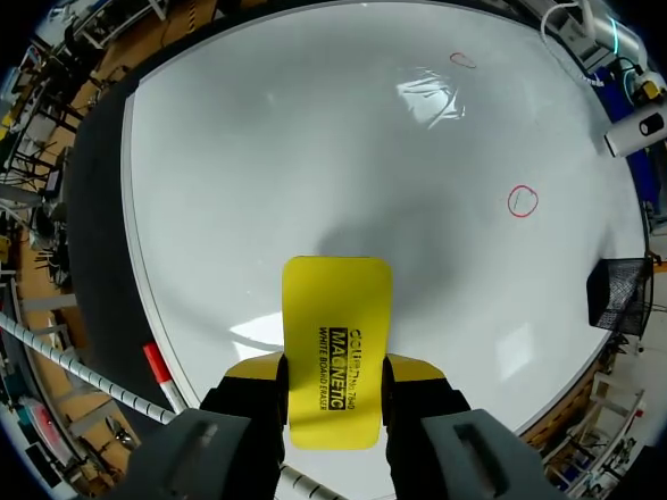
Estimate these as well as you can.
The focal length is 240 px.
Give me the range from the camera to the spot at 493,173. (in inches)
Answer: 6.7 inches
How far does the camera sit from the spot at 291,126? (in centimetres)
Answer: 17.0 centimetres
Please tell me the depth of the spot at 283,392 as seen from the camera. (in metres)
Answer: 0.082 metres
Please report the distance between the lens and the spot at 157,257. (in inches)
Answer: 6.5 inches
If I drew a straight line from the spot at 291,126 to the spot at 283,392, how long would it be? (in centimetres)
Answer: 17.8 centimetres
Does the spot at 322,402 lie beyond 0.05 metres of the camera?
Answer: yes
